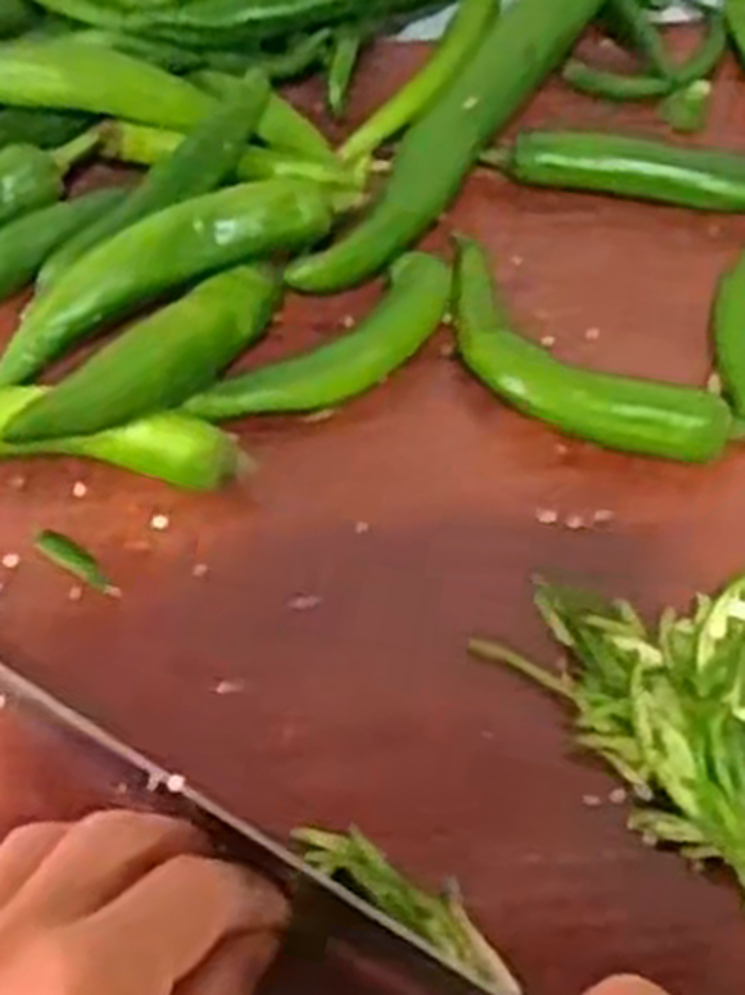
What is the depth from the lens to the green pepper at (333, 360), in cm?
46.9
